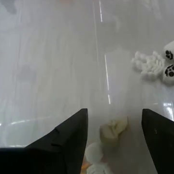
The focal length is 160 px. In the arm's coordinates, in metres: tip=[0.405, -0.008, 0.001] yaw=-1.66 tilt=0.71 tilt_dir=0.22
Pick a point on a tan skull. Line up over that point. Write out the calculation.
Tan skull: pixel (113, 130)
Going straight down, the gripper lands at: (116, 116)
Offset right in the image ≈ -0.002 m
Offset up in the image ≈ -0.010 m
Image right, in the arm's axes = (cos(yaw), sin(yaw)) = (cos(-1.66), sin(-1.66)) = (-0.089, -0.996)
Image up, in the arm's axes = (-sin(yaw), cos(yaw)) = (0.996, -0.089)
Move = offset right × image right + offset up × image up = -0.002 × (-0.089, -0.996) + (-0.010) × (0.996, -0.089) = (-0.010, 0.003) m
Goal = tip + move = (0.405, -0.008) + (-0.010, 0.003) = (0.395, -0.005) m
Length of the move = √((-0.010)² + 0.003²) = 0.010 m
Lined up to begin with (within 0.02 m)? 0.010 < 0.02, so yes
